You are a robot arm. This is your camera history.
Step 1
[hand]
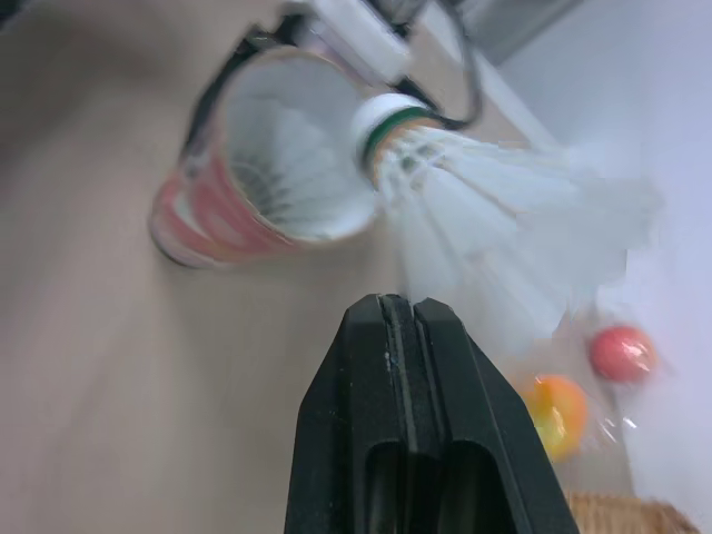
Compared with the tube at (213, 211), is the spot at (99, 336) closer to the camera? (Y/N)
N.
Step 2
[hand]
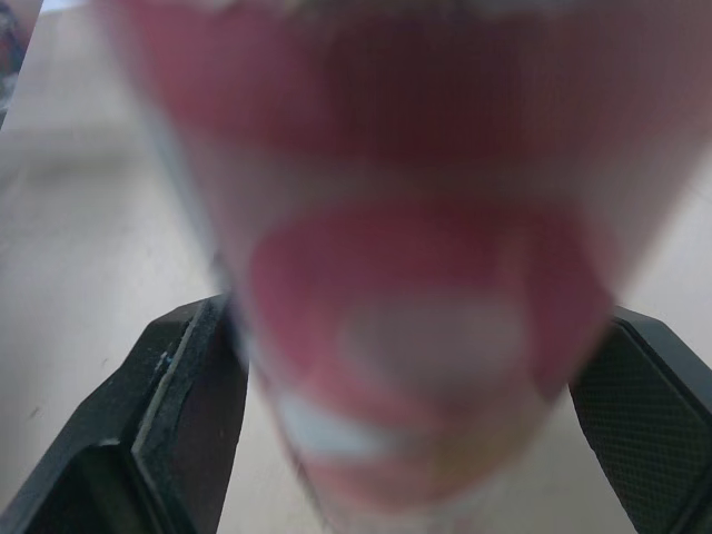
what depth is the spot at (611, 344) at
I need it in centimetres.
Roughly 7.5 cm.
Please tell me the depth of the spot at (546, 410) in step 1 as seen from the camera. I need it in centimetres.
Roughly 39.2 cm.
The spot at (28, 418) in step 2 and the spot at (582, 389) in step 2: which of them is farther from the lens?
The spot at (28, 418) in step 2.
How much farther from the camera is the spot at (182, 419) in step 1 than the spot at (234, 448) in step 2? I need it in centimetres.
14.1 cm.
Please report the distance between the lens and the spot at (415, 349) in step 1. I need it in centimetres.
Roughly 7.0 cm.
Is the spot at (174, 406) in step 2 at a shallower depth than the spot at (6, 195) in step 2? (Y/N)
Y.
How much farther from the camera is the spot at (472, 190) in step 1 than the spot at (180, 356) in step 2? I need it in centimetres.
3.8 cm.
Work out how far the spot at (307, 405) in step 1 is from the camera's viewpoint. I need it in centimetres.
Roughly 6.4 cm.
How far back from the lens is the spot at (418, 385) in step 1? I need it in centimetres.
Roughly 6.5 cm.
